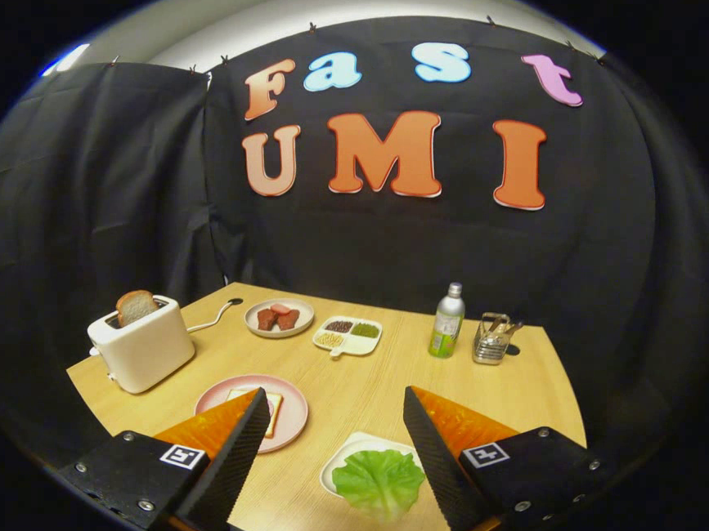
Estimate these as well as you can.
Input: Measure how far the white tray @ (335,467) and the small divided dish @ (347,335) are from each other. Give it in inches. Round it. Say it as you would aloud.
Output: Fifteen inches
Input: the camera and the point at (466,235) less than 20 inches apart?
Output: No
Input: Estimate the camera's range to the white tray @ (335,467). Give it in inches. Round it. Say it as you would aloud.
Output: Ten inches
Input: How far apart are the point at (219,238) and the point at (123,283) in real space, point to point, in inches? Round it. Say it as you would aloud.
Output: Twenty-one inches
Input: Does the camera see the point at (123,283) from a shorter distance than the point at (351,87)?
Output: No
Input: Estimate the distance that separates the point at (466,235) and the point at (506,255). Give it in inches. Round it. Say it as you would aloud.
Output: Five inches
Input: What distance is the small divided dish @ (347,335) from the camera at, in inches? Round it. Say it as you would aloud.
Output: Twenty-five inches
